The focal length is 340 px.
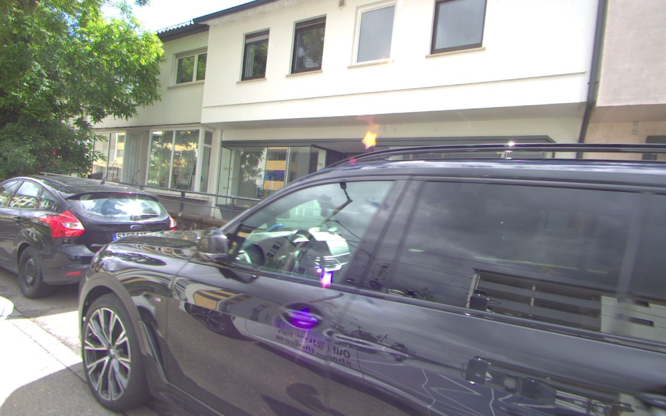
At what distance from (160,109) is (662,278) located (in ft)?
51.0

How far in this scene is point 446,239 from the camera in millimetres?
1370

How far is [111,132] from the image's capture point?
1454cm

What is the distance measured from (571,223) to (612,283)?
572mm

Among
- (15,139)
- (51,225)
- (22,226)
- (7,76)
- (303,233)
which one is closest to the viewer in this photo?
(303,233)

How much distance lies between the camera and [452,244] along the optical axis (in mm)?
1349

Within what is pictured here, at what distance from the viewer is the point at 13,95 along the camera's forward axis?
849cm

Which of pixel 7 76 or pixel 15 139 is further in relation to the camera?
pixel 15 139

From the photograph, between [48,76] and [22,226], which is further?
[48,76]

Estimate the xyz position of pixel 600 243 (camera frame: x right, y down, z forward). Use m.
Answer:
(0.94, 0.09, 1.21)

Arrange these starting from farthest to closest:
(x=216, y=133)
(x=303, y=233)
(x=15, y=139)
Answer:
1. (x=216, y=133)
2. (x=15, y=139)
3. (x=303, y=233)

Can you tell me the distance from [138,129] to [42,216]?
10752 millimetres

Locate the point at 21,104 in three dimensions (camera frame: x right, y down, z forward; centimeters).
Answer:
(-792, -274, 865)

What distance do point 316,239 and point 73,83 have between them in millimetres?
11811

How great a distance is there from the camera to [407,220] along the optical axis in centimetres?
144

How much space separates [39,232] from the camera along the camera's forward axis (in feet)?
13.2

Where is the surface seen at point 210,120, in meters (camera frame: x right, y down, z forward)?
(-3.90, -2.94, 10.76)

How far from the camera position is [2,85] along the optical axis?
333 inches

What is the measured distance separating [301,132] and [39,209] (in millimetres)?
6815

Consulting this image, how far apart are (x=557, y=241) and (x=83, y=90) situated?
12831 millimetres

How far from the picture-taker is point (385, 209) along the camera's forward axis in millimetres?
1509

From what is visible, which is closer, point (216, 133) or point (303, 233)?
point (303, 233)

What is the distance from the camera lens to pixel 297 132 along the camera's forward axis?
33.3ft
